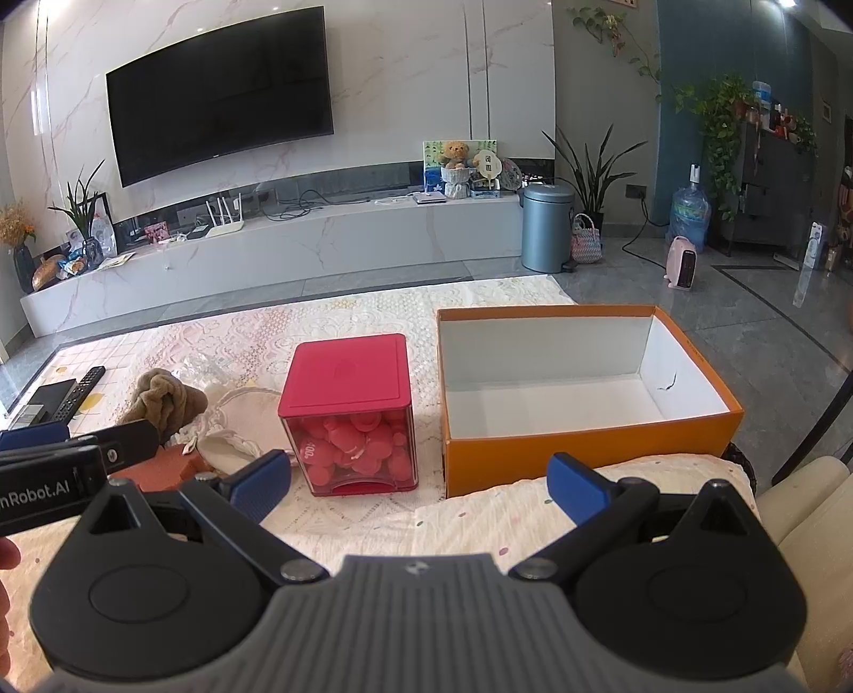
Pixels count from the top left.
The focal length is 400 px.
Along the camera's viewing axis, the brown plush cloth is 35.9 cm out.
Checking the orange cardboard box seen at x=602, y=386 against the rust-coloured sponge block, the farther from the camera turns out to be the orange cardboard box.
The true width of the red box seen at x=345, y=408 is 11.0 cm.
